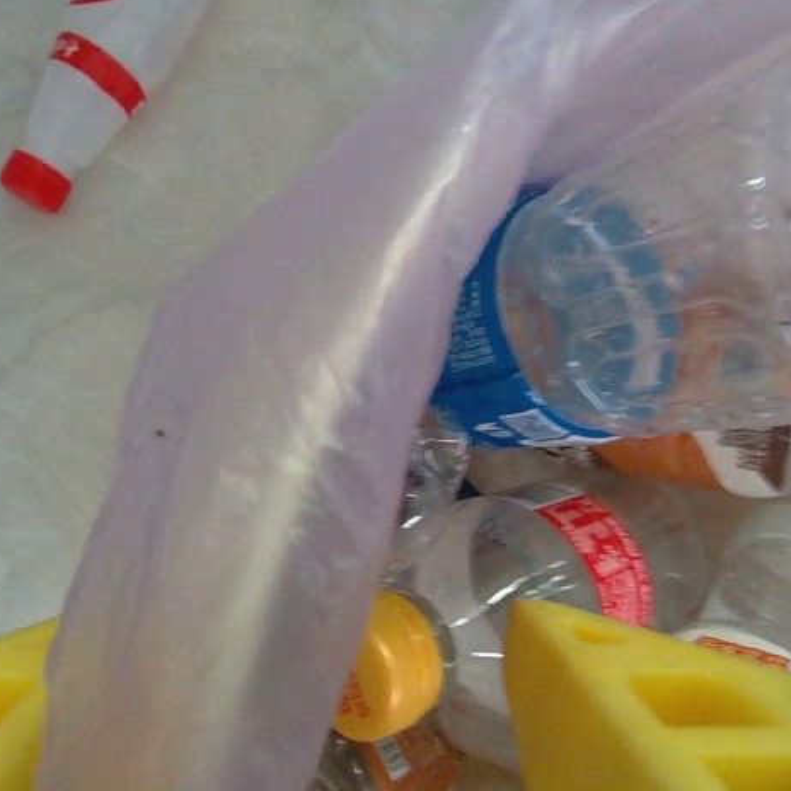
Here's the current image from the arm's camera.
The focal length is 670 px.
**Question:** Suppose a hand presses on the camera-view right side of the red-white-label bottle @ (x=585, y=544) and shoves it sideways; will the red-white-label bottle @ (x=585, y=544) go toward the gripper or away from the gripper?
**Answer:** toward the gripper

**Question:** In a depth visualization where nearer surfaces are drawn brighter, which would appear brighter, the red-capped bottle @ (x=98, y=58) or the orange-capped bottle @ (x=387, y=663)?
**Answer:** the orange-capped bottle

**Question:** Seen through the front of a slide of this image, which side holds the red-capped bottle @ (x=98, y=58), left or right?
**Answer:** left

**Question:** Using a heat-style depth colormap where near is light and far is dark, would the orange-capped bottle @ (x=387, y=663) or the red-capped bottle @ (x=98, y=58) be the lighter patch? Answer the red-capped bottle @ (x=98, y=58) or the orange-capped bottle @ (x=387, y=663).
**Answer:** the orange-capped bottle

**Question:** If the blue-label bottle @ (x=585, y=316) were pushed directly away from the orange-capped bottle @ (x=387, y=663), would it move to the right or left in the image?
**Answer:** right

**Question:** If the camera panned right, would the blue-label bottle @ (x=585, y=316)'s distance from the centre of the view grow?
**Answer:** no

